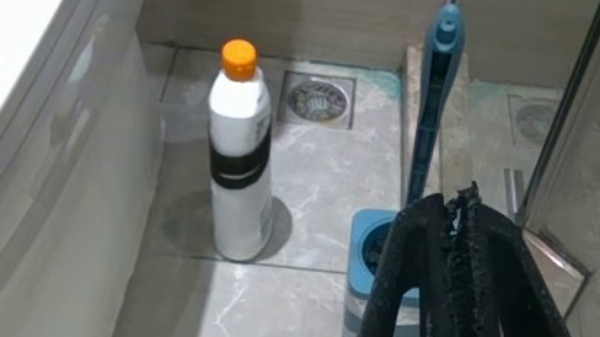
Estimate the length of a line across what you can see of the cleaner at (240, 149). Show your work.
Physical size ≈ 6.1 cm
Edges: (211, 150), (270, 149)
Apparent size = √((270 − 211)² + (150 − 149)²) = 59 px
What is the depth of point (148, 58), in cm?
107.8
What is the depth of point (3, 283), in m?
0.508
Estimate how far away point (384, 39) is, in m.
1.075
